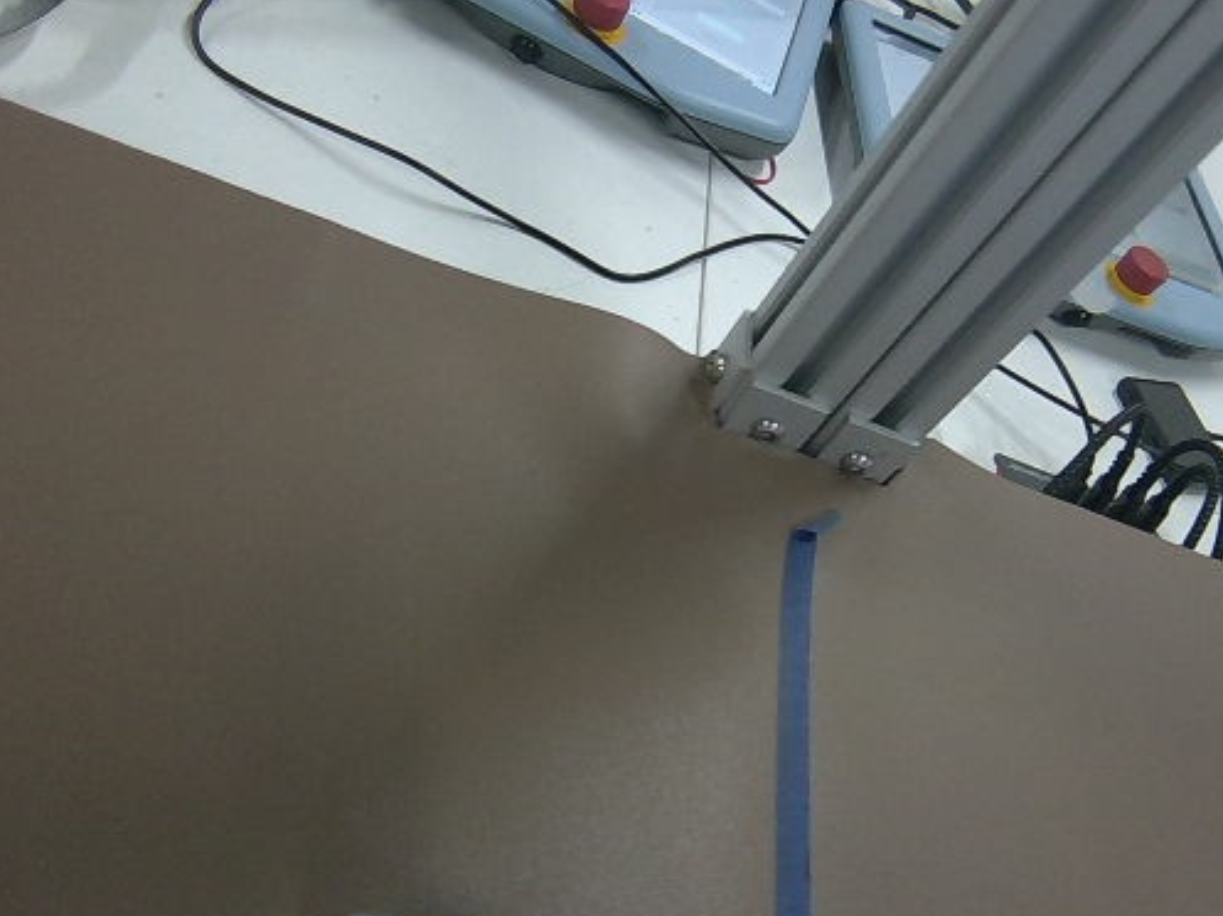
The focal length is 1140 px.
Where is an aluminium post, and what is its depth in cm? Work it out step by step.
Location: (1054, 183)
Endpoints: (957, 43), (1139, 223)
Apparent span = √((1139 − 957)² + (223 − 43)²) = 256 px
True span ≈ 6.5 cm
Distance from the camera = focal length × true span ÷ apparent span = 1140 × 6.5 ÷ 256 = 28.9 cm
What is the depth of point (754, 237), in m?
0.613
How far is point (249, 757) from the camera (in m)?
0.243
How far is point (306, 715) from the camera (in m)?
0.253
